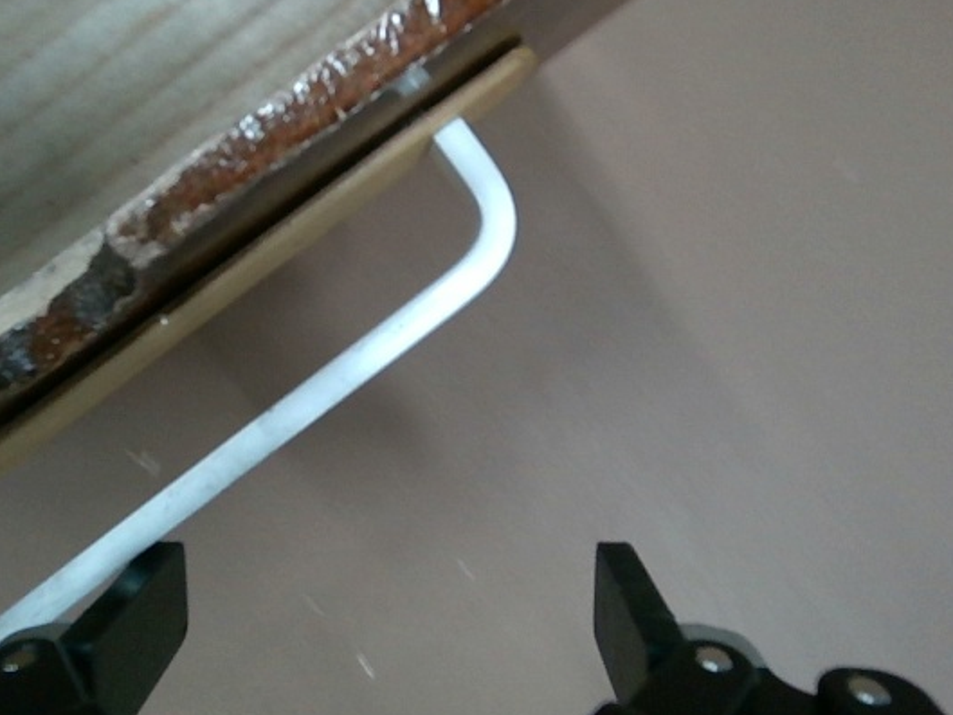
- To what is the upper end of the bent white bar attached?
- The tan wood-like panel
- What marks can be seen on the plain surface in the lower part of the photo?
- The surface bears a few short, pale scratch-like marks.
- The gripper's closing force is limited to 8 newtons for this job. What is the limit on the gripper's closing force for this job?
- 8 newtons
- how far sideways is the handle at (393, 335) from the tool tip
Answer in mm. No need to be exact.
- right: 2 millimeters
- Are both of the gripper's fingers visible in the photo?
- Yes, both gripper fingers are visible.
